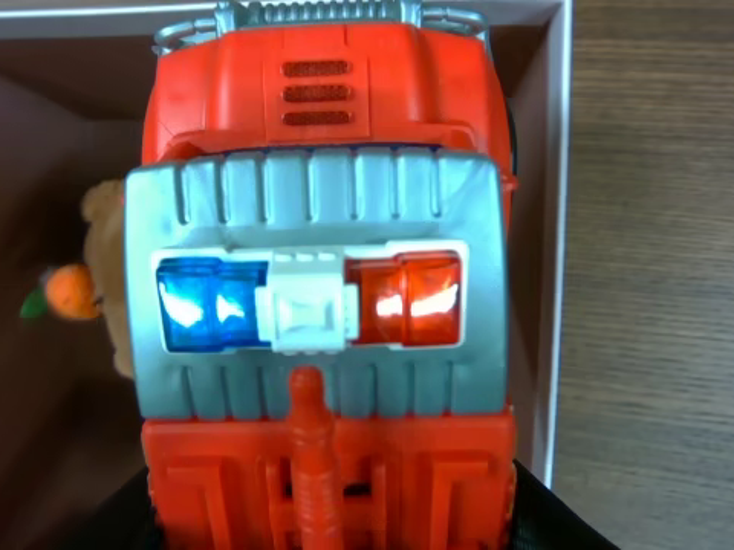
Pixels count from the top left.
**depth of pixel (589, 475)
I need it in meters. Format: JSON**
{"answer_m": 0.208}

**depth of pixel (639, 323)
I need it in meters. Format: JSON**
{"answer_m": 0.207}

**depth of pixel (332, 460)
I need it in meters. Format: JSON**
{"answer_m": 0.060}

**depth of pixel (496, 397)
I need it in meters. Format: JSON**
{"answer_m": 0.063}

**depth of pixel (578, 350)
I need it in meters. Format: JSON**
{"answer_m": 0.209}

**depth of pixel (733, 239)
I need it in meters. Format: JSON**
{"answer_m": 0.204}

